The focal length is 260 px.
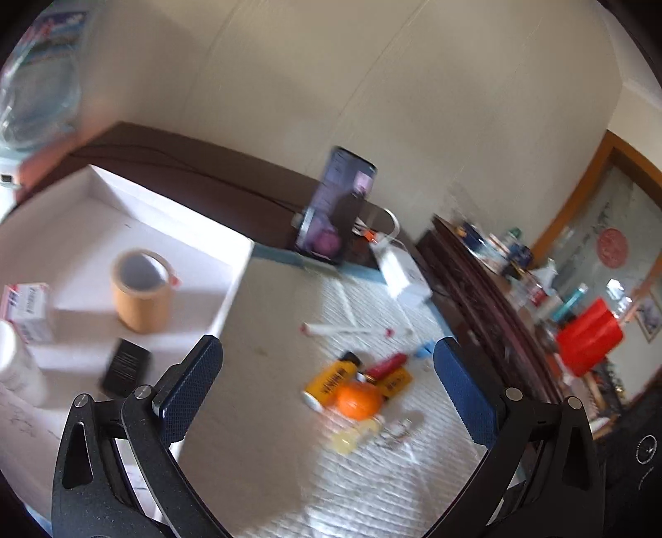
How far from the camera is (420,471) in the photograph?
7.25 inches

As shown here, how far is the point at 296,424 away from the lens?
0.178 meters

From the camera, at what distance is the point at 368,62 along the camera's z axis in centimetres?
49.1

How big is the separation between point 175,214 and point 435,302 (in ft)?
1.576

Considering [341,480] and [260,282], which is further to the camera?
[260,282]

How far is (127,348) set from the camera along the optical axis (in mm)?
128

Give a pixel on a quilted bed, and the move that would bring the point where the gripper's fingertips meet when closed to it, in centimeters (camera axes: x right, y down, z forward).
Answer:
(290,476), offset (-2.7, 11.6, 0.9)

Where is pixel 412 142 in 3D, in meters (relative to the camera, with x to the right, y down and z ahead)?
(0.263, -0.395, 0.689)

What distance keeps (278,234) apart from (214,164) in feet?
0.749

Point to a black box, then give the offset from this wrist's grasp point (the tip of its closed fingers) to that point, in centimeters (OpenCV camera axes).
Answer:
[126, 367], offset (-13.1, 2.9, -1.2)

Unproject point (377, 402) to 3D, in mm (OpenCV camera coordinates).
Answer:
(43, 114, 195)

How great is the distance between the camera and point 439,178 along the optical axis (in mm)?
802

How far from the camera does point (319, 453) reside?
16.6 centimetres

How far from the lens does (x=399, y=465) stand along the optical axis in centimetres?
18.4

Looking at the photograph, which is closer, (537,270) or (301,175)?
(301,175)

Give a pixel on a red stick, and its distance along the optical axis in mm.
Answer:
(387, 365), 264 mm

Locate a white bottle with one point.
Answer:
(19,364)

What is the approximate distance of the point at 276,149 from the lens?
2.019ft

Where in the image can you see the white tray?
(232,290)

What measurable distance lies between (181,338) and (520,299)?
1.028m

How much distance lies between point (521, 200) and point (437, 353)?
1330 mm

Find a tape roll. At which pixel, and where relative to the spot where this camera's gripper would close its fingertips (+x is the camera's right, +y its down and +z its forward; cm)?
(141, 292), offset (-12.6, -2.0, 0.8)

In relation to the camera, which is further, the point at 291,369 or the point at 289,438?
the point at 291,369
